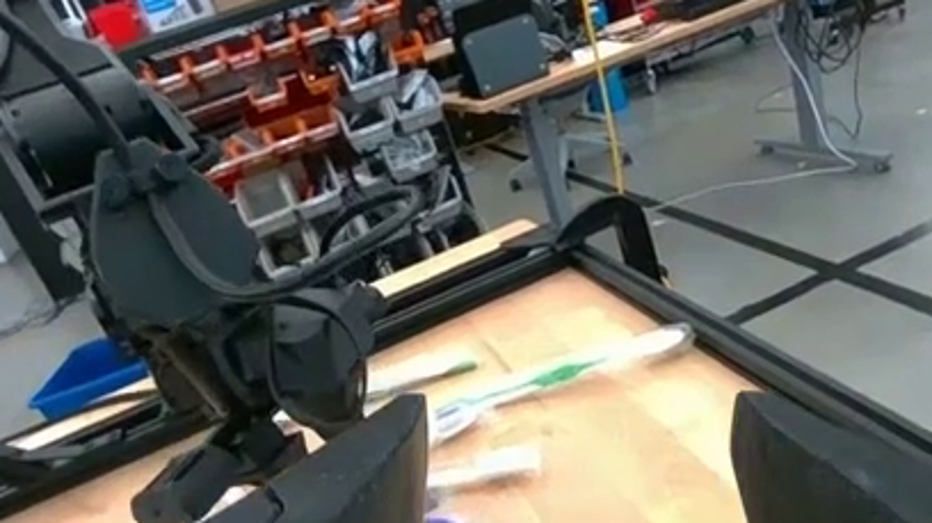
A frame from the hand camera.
Looking at this frame, how far are the fingertips from the toothbrushes @ 526,384?
1) 41.8 centimeters
2) 70.1 centimeters
3) 24.9 centimeters
4) 117.5 centimeters

1

